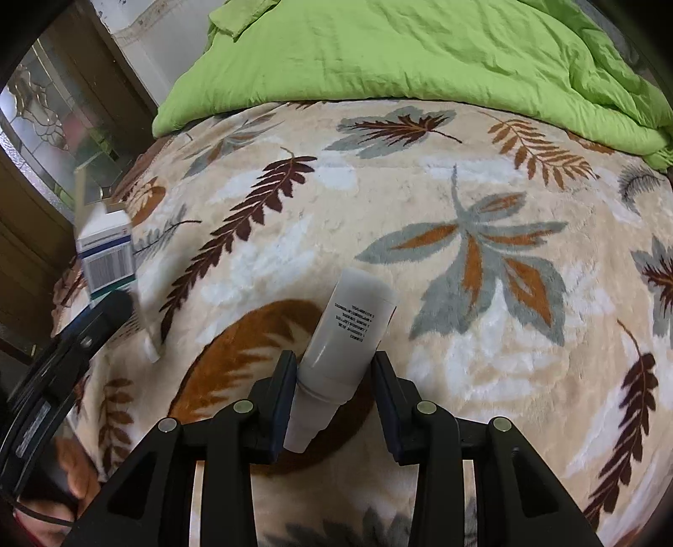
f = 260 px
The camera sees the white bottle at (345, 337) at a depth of 10.6 centimeters.
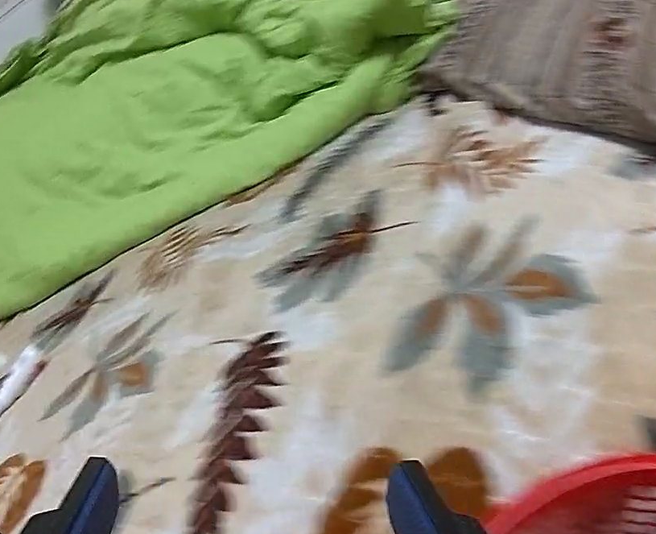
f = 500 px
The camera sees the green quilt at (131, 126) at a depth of 73.1 centimeters.
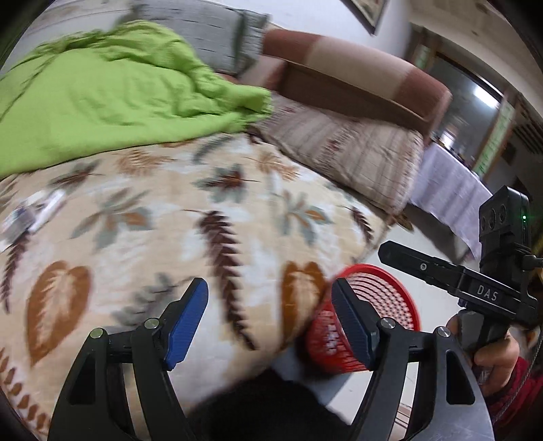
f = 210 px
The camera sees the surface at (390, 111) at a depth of 57.4 centimeters.
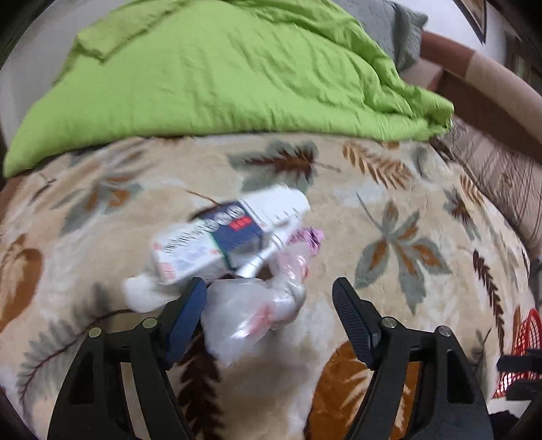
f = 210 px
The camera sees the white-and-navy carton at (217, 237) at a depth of 12.5 centimeters.
